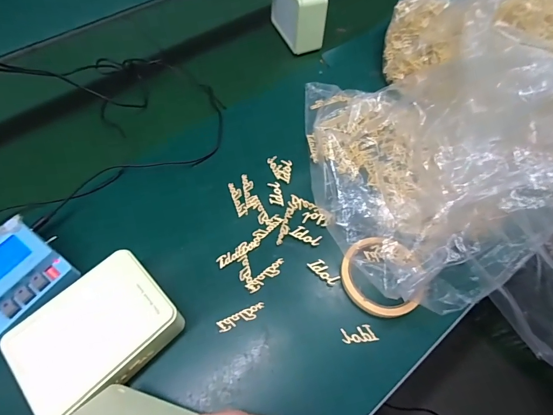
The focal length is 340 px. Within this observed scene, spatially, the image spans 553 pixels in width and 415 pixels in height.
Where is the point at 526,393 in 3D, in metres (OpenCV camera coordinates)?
(0.819, 0.606, 1.157)

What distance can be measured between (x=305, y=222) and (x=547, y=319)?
0.316 metres

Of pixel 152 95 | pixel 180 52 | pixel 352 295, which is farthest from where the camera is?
pixel 180 52

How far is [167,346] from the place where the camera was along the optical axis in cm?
37.6

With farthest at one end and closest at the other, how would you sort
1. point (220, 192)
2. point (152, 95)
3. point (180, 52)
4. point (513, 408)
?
1. point (513, 408)
2. point (180, 52)
3. point (152, 95)
4. point (220, 192)

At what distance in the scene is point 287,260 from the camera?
42.4 centimetres

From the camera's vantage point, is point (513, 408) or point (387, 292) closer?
point (387, 292)

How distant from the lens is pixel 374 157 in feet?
1.624

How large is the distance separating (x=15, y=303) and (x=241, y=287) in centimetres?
24.1

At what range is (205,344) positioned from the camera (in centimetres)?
38.0

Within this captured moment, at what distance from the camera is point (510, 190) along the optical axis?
1.023ft

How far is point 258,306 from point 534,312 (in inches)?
13.58

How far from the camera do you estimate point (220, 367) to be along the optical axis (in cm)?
36.8

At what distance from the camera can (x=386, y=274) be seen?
383 mm

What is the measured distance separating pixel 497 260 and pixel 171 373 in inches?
13.68

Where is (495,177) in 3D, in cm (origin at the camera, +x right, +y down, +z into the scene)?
(20.7, -2.9, 32.5)

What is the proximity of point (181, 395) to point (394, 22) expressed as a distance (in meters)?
0.662

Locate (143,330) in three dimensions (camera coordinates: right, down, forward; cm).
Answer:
(-12.8, 11.8, 33.2)

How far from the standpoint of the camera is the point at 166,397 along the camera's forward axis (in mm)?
348

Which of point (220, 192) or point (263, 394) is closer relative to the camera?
point (263, 394)

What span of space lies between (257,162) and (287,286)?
188mm

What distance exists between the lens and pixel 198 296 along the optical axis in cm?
40.4

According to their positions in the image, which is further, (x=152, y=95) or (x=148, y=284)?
(x=152, y=95)
